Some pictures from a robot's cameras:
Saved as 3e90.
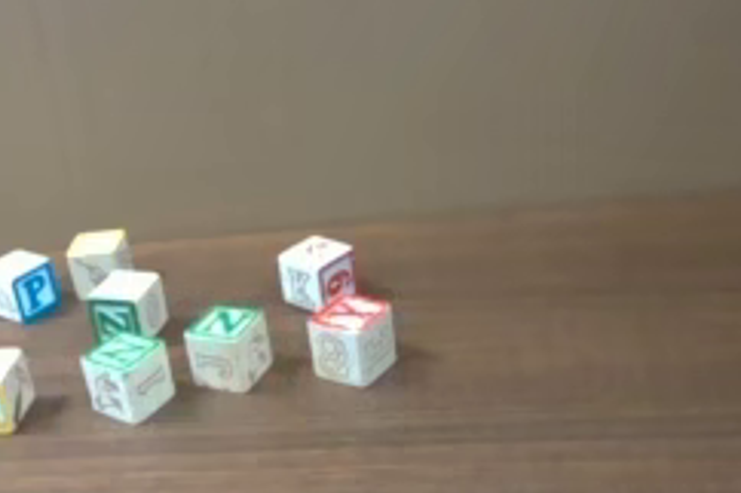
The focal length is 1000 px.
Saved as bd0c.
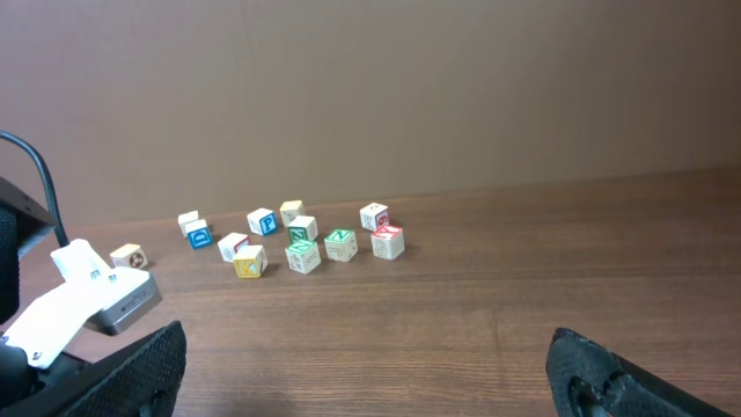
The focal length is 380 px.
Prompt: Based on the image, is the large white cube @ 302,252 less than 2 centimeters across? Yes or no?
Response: no

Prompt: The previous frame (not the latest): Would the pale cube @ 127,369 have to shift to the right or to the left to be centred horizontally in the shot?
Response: right

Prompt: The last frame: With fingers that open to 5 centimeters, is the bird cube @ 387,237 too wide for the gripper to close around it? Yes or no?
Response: no

